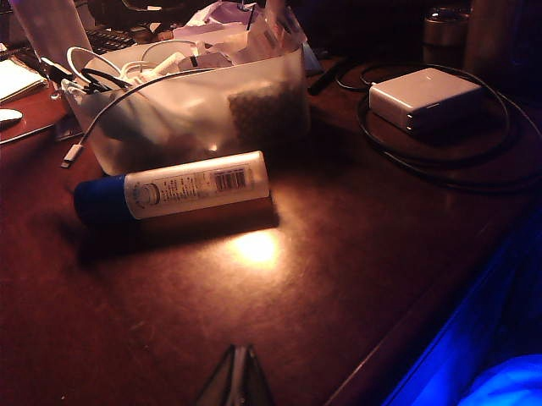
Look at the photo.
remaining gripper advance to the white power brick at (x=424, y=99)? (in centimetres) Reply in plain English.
Only counting the approach direction, the white power brick at (x=424, y=99) is forward of the fingertip plane by 29.6 cm.
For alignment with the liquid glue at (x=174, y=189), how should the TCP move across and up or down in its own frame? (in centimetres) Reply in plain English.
The sideways and vertical offset from the gripper's axis to the liquid glue at (x=174, y=189) is 7.4 cm left and 6.5 cm down.
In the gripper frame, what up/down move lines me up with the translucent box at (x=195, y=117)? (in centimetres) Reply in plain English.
The TCP, moving up or down in the gripper's own frame to center on the translucent box at (x=195, y=117), needs to go 3.8 cm down.
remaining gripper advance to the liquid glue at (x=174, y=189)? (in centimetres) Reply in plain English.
Only counting the approach direction, the liquid glue at (x=174, y=189) is forward of the fingertip plane by 19.4 cm.
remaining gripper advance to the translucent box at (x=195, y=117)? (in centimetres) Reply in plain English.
Only counting the approach direction, the translucent box at (x=195, y=117) is forward of the fingertip plane by 28.0 cm.
